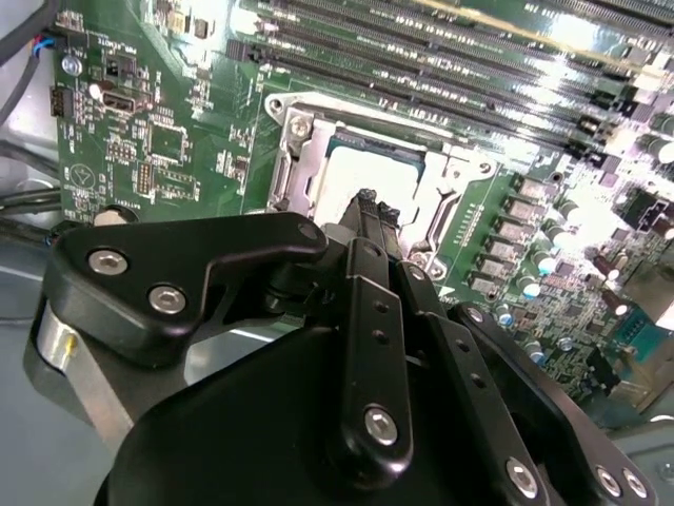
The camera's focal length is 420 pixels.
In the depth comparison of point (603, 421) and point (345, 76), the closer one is point (345, 76).
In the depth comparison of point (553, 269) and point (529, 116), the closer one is point (529, 116).
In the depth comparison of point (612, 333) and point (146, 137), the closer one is point (146, 137).
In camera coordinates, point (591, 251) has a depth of 20 centimetres.
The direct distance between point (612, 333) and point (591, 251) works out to 5 centimetres.
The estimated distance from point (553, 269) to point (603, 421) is 9 centimetres.
